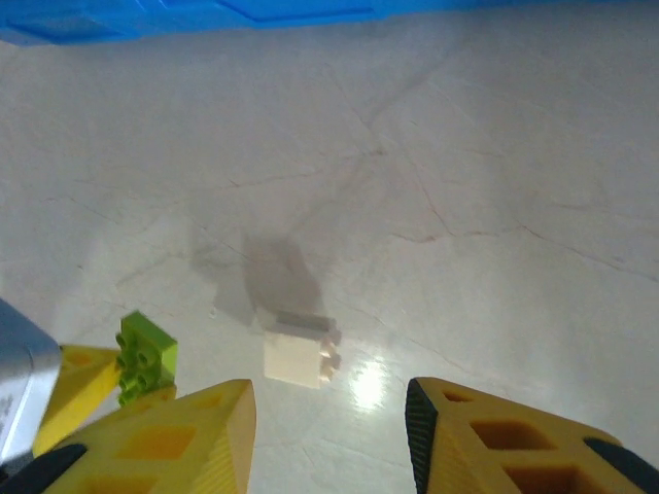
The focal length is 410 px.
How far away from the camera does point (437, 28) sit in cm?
19.9

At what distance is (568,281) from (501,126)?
0.270 feet

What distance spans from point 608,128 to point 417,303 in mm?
122

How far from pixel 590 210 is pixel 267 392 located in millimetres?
221

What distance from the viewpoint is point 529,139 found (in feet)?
0.629

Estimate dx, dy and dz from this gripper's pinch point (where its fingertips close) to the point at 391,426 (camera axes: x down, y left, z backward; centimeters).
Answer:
(7.3, -3.9, -15.2)

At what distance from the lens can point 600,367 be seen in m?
0.196

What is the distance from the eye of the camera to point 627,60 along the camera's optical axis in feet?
0.566

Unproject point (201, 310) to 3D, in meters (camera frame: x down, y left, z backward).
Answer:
(0.044, 0.088, -0.289)

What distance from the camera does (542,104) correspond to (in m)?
0.187

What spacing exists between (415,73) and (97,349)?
22.2 centimetres

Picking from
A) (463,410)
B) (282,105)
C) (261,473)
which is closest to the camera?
(463,410)

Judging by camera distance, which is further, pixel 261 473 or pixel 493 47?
pixel 261 473

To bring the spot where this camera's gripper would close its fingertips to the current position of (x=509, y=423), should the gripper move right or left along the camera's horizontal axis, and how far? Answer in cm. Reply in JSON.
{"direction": "right", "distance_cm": 3.1}

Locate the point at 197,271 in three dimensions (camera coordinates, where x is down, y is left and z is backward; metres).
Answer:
(0.016, 0.090, -0.285)

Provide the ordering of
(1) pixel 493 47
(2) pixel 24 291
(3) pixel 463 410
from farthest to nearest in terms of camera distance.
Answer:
(2) pixel 24 291
(1) pixel 493 47
(3) pixel 463 410

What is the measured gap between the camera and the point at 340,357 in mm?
251

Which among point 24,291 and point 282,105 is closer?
point 282,105

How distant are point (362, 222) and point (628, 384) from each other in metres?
0.153

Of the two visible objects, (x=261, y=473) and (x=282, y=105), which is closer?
(x=282, y=105)

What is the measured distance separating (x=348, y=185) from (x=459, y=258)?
0.073 m

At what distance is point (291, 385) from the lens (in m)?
0.269

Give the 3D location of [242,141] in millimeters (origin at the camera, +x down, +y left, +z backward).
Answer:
(-67, 52, -253)

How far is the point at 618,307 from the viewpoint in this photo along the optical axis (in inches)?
7.42

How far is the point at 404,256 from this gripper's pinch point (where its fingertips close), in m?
0.142

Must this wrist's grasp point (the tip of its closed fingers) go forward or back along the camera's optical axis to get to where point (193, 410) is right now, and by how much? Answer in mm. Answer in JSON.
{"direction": "back", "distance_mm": 19}

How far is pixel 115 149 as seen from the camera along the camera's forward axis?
11.67 inches
